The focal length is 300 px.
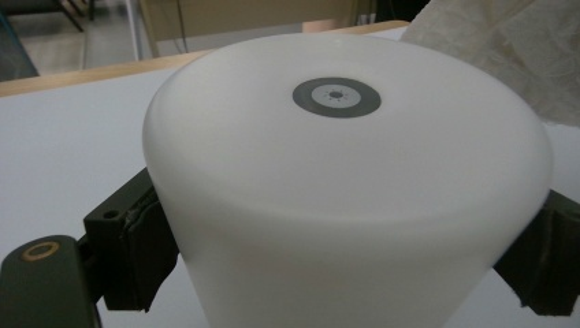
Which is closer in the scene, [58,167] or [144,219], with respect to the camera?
[144,219]

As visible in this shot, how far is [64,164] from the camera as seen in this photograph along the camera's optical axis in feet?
0.76

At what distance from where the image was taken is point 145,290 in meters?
0.07

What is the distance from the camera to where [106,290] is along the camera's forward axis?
0.234 feet

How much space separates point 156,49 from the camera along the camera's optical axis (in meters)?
1.52

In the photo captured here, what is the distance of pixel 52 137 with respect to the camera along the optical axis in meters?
0.26

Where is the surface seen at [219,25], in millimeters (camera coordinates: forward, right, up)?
(1514, -360, 712)

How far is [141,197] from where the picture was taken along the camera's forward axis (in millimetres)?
73

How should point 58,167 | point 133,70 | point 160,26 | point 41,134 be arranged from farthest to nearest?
point 160,26 → point 133,70 → point 41,134 → point 58,167

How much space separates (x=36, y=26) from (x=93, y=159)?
345.2 cm

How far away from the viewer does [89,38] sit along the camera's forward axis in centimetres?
239.7

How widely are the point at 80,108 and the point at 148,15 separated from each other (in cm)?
134.5

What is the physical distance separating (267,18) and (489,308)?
1.69 m

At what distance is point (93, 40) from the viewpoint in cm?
237.8

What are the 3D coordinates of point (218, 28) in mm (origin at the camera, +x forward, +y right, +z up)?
(1520, -368, 701)

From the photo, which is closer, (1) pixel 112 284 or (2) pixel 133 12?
(1) pixel 112 284

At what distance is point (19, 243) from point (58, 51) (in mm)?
2714
